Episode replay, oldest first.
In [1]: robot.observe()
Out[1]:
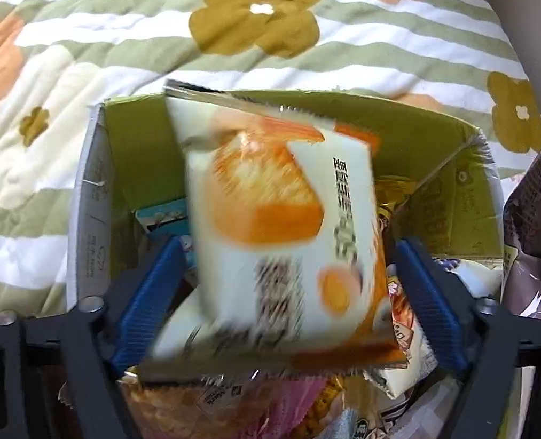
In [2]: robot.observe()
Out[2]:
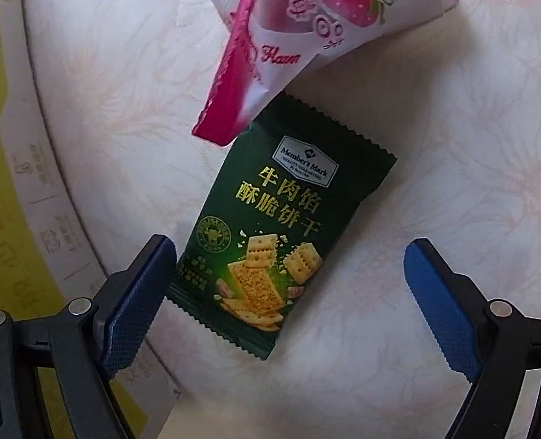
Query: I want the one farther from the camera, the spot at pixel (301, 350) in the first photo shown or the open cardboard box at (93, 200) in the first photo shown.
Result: Probably the open cardboard box at (93, 200) in the first photo shown.
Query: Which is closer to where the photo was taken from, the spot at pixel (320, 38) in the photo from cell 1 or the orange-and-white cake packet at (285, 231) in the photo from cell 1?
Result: The orange-and-white cake packet at (285, 231) in the photo from cell 1.
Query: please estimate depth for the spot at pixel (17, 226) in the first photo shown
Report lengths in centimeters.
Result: Its depth is about 37.9 cm.
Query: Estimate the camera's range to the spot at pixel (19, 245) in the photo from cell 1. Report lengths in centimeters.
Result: The spot at pixel (19, 245) in the photo from cell 1 sits about 37.4 cm away.
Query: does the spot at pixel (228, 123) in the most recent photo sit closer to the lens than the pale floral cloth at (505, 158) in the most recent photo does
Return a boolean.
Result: true
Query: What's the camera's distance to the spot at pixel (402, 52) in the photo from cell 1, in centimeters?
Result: Depth: 61.0 cm.
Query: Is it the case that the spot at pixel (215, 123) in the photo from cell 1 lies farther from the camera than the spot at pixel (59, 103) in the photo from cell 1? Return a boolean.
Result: false
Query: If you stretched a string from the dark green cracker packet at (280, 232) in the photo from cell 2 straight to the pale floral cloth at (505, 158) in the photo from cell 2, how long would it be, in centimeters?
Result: roughly 9.9 cm
